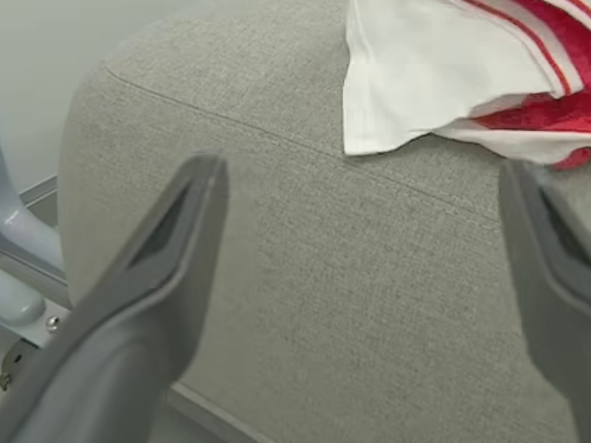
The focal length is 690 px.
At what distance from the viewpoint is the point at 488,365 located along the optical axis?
0.34 m

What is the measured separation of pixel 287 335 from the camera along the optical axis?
16.09 inches

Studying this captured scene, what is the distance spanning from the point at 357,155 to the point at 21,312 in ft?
1.31

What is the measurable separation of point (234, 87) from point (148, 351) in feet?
1.18

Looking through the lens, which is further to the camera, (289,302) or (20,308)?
(20,308)

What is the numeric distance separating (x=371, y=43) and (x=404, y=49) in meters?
0.03

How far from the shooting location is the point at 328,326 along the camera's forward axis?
15.24 inches

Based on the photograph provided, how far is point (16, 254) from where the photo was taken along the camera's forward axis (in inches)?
27.75

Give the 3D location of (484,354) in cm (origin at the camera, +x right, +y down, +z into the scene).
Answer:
(9.3, 6.4, 33.7)

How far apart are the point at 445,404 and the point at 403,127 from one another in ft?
0.48

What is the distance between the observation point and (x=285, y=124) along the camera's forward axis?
396 millimetres

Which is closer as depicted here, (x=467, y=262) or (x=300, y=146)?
(x=467, y=262)

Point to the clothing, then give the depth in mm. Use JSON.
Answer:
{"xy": [554, 11], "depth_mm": 322}

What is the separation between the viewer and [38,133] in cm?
76.2

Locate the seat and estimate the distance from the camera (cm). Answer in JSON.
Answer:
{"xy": [425, 316], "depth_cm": 34.9}

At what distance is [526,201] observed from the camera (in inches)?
3.71

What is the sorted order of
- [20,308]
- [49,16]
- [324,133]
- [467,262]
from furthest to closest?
[49,16] > [20,308] > [324,133] > [467,262]

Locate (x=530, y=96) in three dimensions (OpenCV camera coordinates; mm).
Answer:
(120, -64, 336)

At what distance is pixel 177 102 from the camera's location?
1.414ft
